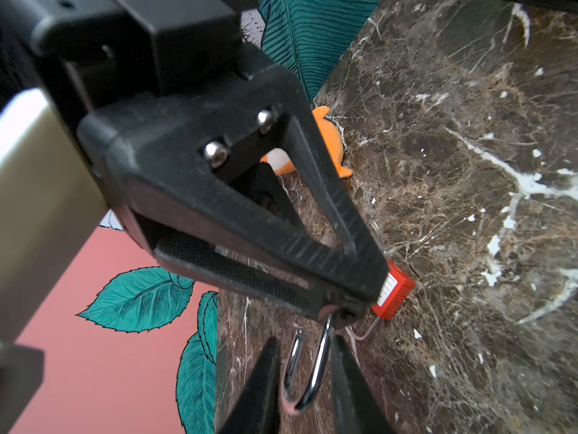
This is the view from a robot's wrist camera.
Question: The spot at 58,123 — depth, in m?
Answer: I'd say 0.069 m.

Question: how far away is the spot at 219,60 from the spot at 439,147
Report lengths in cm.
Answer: It comes to 26.0 cm.

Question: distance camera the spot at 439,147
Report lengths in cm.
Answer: The camera is 25.5 cm from the spot at 439,147.

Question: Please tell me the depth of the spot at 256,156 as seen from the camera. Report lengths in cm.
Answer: It's roughly 8.5 cm from the lens.

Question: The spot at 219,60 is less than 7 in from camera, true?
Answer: Yes.

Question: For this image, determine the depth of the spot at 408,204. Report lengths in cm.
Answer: I'd say 26.7 cm.

